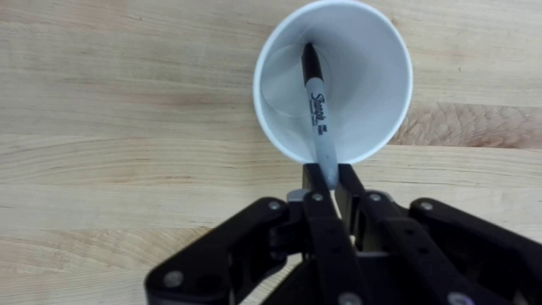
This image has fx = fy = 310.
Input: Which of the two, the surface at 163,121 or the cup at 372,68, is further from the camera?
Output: The surface at 163,121
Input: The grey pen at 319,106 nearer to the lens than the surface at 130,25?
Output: Yes
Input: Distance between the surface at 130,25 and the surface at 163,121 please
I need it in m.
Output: Roughly 0.077 m
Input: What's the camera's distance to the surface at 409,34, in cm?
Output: Roughly 27.3 cm
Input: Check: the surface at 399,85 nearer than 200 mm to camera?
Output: Yes
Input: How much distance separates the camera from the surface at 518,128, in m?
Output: Roughly 0.315 m
